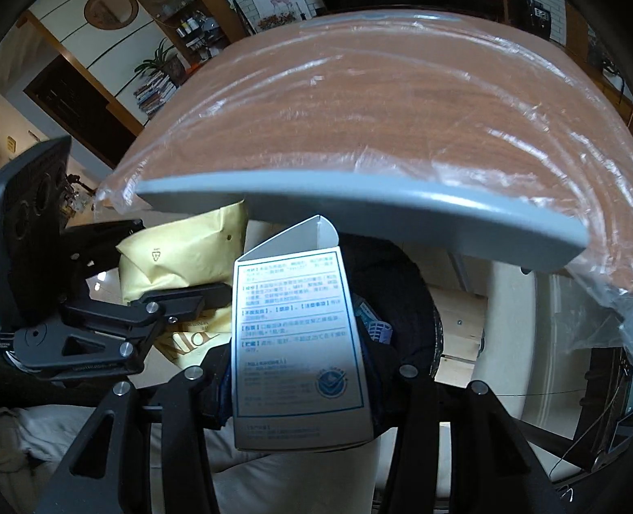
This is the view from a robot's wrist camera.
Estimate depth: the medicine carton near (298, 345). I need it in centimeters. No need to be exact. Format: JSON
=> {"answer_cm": 9}
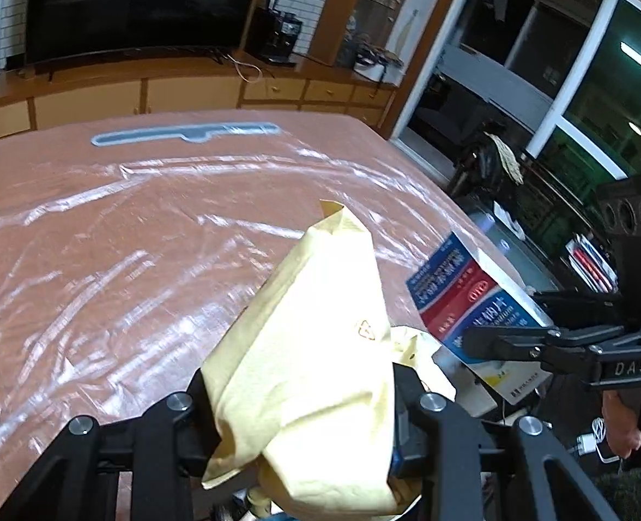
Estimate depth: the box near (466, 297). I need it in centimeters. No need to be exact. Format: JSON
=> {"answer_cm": 17}
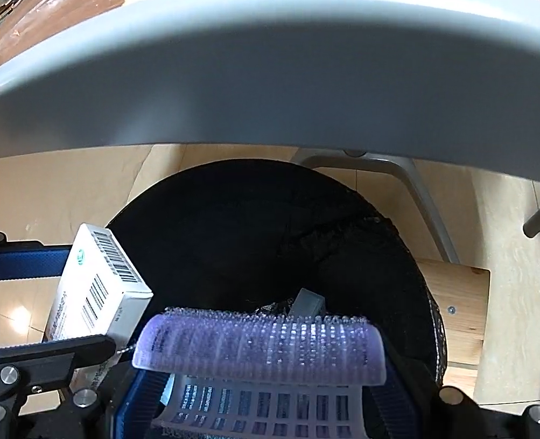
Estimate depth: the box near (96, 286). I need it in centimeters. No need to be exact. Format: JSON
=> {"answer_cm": 12}
